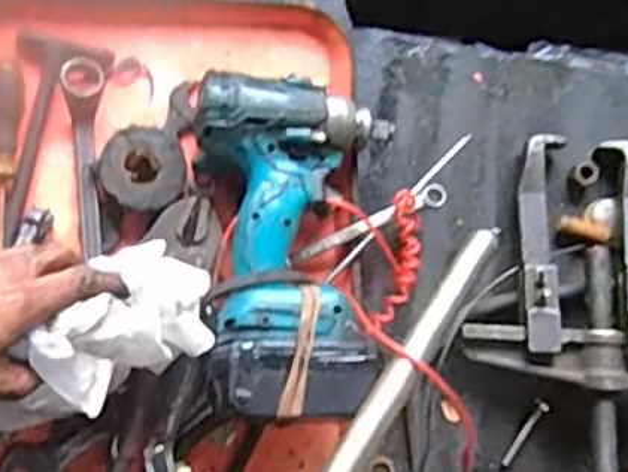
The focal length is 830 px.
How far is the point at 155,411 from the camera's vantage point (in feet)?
1.944

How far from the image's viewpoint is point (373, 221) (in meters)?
0.645

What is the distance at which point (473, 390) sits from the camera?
0.671 m

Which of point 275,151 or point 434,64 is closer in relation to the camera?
point 275,151

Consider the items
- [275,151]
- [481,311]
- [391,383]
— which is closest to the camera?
[391,383]

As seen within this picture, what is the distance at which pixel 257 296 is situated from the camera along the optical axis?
55.7 cm

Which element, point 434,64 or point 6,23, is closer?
point 6,23

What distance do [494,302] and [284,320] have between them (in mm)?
208

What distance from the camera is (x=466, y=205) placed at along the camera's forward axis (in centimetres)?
68.7

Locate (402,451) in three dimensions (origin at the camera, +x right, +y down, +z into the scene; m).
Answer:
(0.068, 0.168, 0.649)

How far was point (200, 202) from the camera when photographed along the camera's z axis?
0.622 m

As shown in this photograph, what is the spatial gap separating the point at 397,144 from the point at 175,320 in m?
0.248

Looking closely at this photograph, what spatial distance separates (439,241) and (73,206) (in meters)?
0.293

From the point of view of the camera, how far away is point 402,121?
26.79 inches

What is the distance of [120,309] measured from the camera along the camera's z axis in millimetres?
528

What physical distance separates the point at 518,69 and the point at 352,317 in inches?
10.90

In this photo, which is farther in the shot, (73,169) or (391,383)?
(73,169)

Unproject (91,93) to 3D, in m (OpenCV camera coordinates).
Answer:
(-0.168, -0.108, 0.623)

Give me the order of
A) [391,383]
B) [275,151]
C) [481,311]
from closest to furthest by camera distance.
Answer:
1. [391,383]
2. [275,151]
3. [481,311]

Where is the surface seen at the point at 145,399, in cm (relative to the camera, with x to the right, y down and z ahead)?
(-12.1, 11.7, 59.4)

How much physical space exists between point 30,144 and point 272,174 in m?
0.181

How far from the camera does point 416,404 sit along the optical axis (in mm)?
643

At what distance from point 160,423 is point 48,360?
120mm
